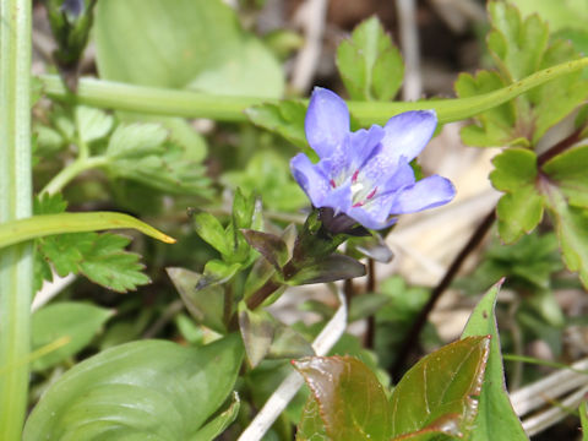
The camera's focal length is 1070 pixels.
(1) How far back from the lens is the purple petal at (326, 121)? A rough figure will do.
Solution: Around 0.12 meters.
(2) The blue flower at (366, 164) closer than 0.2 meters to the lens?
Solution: Yes
